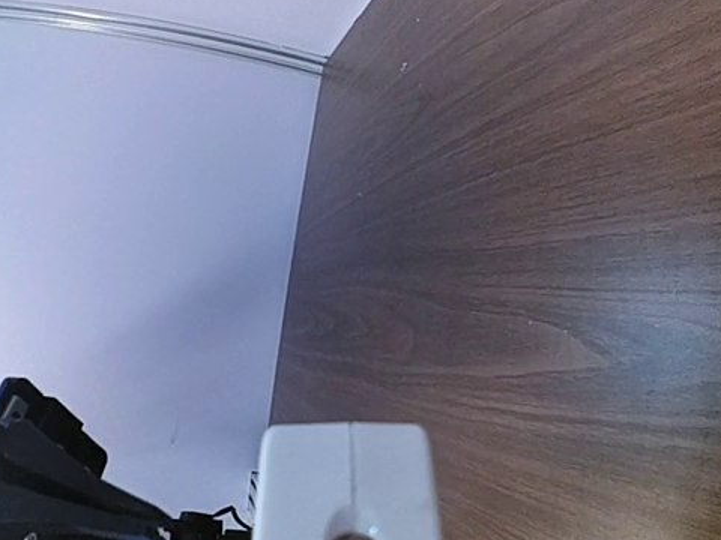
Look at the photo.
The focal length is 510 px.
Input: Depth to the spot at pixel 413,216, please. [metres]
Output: 0.40 m.
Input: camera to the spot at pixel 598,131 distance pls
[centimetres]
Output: 22 cm.
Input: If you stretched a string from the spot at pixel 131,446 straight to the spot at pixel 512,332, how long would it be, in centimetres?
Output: 70 cm.
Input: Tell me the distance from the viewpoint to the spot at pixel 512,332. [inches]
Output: 10 in.
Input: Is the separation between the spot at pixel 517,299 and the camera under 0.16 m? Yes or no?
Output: No.
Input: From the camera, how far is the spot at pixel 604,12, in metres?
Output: 0.22 m.
